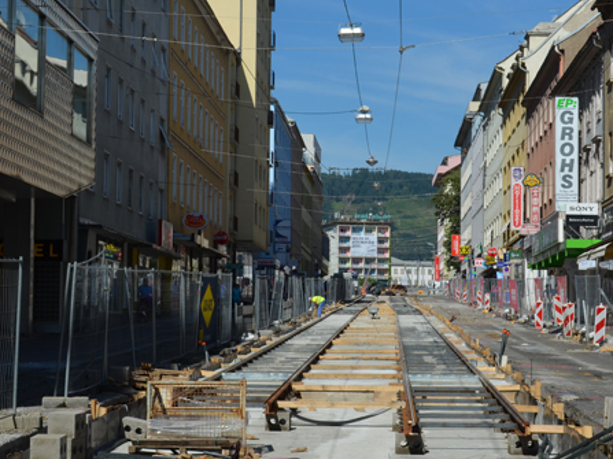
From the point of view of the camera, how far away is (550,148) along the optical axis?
6023cm

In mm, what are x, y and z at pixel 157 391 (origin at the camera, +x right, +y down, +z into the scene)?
(-2042, 2216, 15351)

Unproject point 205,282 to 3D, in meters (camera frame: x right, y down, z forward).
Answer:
(-2.32, 1.23, 25.65)

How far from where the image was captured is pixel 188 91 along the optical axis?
5510 cm

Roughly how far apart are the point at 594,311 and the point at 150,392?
21460 millimetres

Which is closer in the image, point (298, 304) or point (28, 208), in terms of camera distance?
point (28, 208)

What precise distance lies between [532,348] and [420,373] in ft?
34.1

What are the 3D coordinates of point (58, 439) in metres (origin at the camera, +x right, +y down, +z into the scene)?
(-2.31, 1.95, 10.49)

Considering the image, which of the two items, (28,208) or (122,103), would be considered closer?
(28,208)

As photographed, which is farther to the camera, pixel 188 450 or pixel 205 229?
pixel 205 229

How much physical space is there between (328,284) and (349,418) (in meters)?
58.9

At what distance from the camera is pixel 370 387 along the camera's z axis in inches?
715

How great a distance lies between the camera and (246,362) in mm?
24740

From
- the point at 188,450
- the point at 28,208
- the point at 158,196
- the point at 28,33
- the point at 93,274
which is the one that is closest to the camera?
the point at 188,450

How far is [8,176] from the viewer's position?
23.8m

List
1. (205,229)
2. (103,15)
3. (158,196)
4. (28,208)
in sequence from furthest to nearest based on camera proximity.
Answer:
(205,229) > (158,196) > (103,15) > (28,208)

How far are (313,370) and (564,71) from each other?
37.8m

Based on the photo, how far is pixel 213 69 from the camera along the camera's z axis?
6287 cm

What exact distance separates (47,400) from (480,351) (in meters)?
16.9

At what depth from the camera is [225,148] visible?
6903 cm

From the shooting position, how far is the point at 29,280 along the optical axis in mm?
28390

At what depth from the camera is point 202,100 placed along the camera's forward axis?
59.7 meters

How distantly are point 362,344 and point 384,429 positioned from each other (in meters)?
16.7
